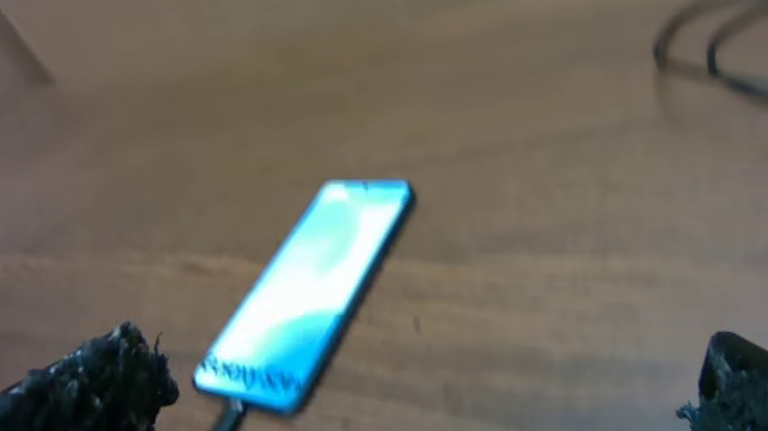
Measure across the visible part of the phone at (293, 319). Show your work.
Actual size ≈ 15.8 cm
Edges: (241, 398), (387, 179)
Size in the image = √((387 - 241)² + (398 - 179)²) = 263 px
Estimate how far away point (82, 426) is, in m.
0.07
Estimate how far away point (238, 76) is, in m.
0.67
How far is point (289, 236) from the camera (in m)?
0.38
